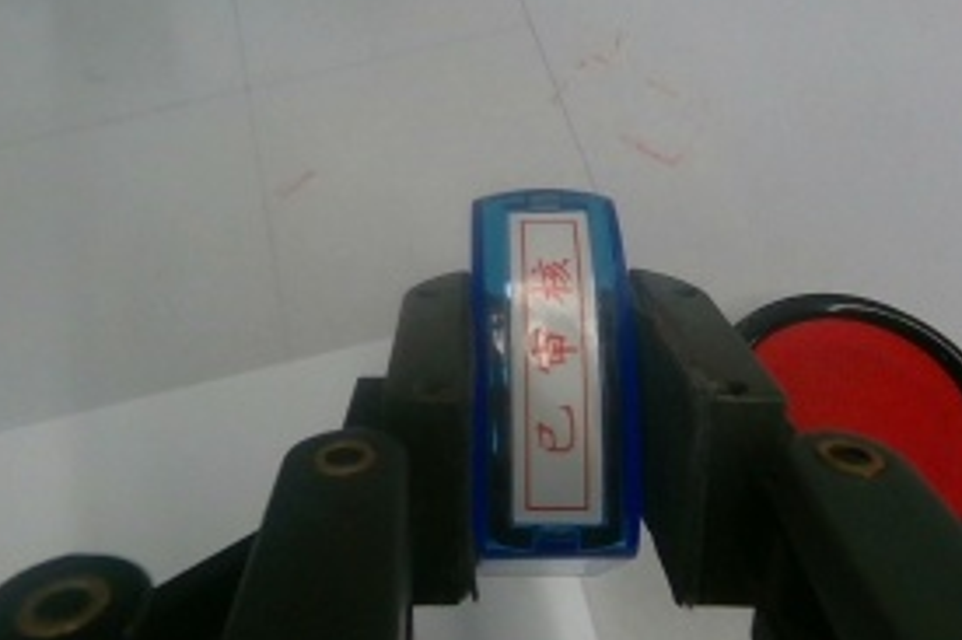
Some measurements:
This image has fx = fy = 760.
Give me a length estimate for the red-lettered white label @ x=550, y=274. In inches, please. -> about 1.5 inches
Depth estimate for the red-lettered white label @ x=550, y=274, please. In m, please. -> about 0.093 metres
